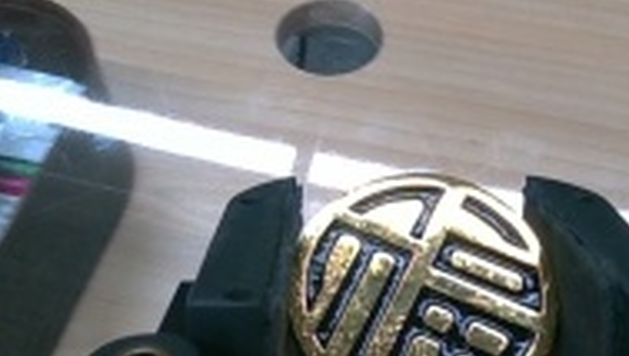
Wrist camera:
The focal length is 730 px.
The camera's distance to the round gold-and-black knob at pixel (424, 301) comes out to 8.5 cm.
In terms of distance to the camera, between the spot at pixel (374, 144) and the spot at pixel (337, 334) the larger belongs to the spot at pixel (374, 144).
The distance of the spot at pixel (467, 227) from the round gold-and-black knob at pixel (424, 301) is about 1.1 cm.
